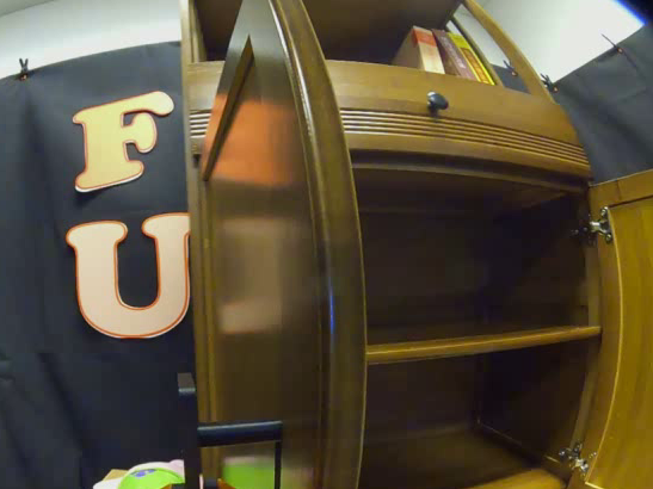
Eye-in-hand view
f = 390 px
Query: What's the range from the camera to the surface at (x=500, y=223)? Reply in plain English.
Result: Roughly 756 mm.
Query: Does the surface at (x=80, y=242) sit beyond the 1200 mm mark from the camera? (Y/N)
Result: N
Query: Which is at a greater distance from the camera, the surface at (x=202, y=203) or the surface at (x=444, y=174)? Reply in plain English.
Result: It would be the surface at (x=444, y=174).
